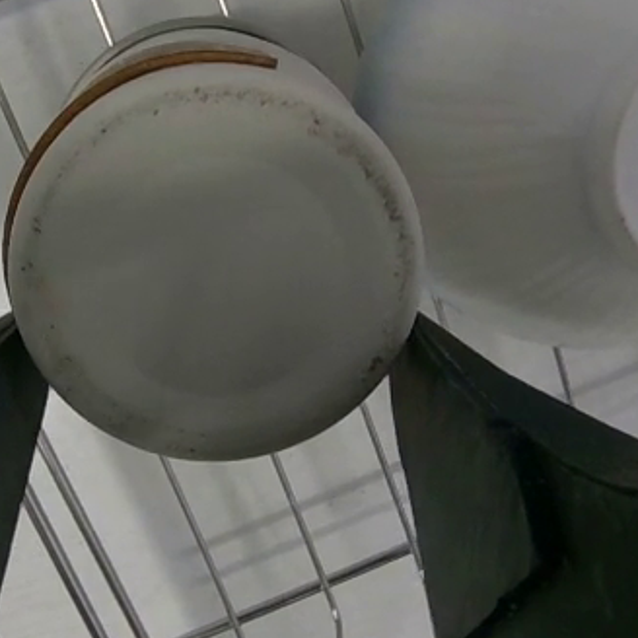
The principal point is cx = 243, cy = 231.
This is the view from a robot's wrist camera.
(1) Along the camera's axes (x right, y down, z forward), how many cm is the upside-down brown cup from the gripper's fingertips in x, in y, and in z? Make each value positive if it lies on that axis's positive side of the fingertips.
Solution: (0.1, -1.1, -3.4)
